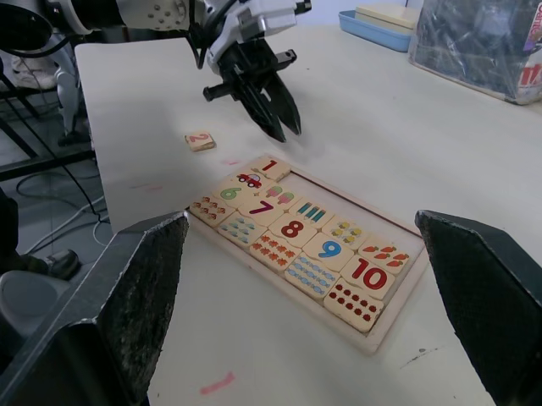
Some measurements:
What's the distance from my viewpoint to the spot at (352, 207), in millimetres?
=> ~305 mm
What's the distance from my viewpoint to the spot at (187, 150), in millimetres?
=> ~378 mm
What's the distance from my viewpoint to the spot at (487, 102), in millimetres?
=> ~508 mm
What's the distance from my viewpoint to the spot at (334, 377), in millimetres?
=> ~191 mm
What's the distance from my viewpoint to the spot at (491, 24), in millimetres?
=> ~489 mm
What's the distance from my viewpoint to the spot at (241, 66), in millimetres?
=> ~325 mm
